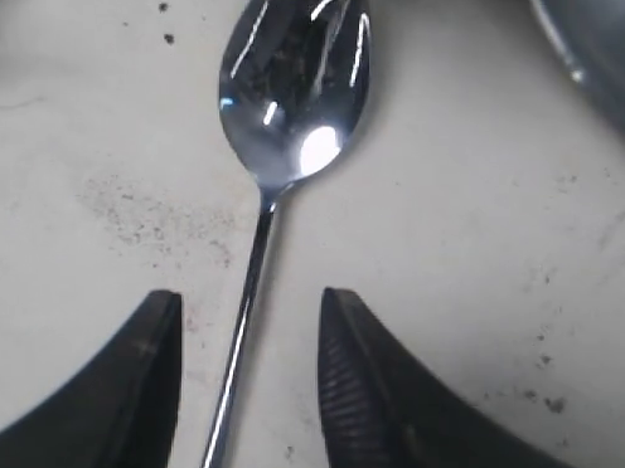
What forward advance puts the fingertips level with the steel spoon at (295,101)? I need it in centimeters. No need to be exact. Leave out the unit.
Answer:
5
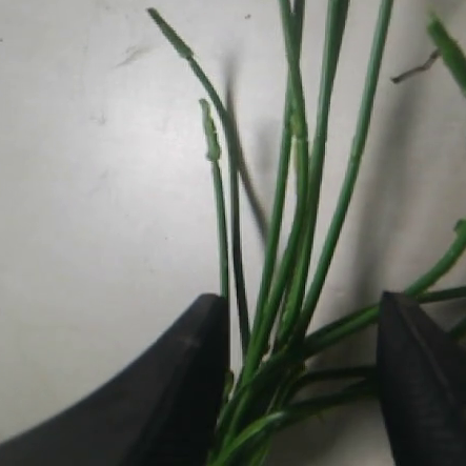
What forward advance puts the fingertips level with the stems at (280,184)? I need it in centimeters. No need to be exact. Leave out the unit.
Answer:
4
